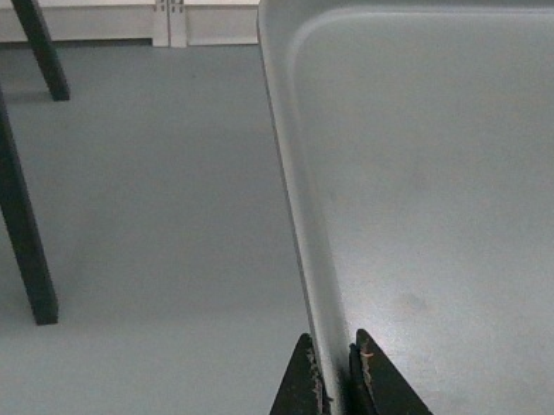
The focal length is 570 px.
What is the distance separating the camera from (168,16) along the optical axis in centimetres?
138.7

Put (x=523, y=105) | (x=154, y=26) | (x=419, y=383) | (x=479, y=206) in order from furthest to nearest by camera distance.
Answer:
(x=154, y=26), (x=523, y=105), (x=479, y=206), (x=419, y=383)

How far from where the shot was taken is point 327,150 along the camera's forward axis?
0.127 metres

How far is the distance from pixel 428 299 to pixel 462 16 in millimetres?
89

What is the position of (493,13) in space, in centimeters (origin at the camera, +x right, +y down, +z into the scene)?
(6.1, -5.5, 16.2)

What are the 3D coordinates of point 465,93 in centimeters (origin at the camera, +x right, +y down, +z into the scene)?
(4.8, -2.9, 14.6)

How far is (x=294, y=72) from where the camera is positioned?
0.136 m

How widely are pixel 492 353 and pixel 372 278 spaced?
27mm

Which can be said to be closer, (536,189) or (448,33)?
(536,189)

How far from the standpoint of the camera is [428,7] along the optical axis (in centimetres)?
15.5

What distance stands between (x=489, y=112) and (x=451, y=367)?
0.229 feet

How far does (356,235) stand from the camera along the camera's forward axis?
116mm

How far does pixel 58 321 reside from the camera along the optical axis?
3.268 ft

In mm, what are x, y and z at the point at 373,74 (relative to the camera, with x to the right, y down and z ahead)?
(24, -33, 141)

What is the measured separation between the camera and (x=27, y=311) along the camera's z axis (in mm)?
1003

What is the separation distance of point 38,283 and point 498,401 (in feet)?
3.044

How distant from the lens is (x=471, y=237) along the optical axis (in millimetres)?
121

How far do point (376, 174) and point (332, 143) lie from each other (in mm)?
12

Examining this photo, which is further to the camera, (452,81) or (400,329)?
(452,81)

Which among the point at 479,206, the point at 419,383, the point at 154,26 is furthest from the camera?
the point at 154,26

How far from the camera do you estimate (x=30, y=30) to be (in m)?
1.087

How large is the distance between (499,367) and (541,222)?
1.47 inches
